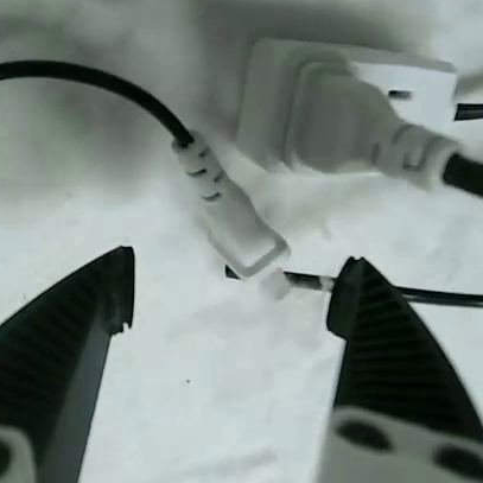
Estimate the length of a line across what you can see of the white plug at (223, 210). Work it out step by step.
Real size ≈ 4.5 cm
Edge pixels: (173, 148), (272, 272)
Apparent size = √((272 - 173)² + (272 - 148)²) = 159 px
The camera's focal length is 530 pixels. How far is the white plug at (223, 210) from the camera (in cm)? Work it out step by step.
Depth = focal length × real size / apparent size = 530 × 4.5 / 159 = 15.0 cm
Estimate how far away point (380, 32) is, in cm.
14.8
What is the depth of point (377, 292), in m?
0.115
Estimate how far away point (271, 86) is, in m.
0.130
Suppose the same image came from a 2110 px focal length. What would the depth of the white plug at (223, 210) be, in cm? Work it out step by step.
Depth = focal length × real size / apparent size = 2110 × 4.5 / 159 = 59.7 cm
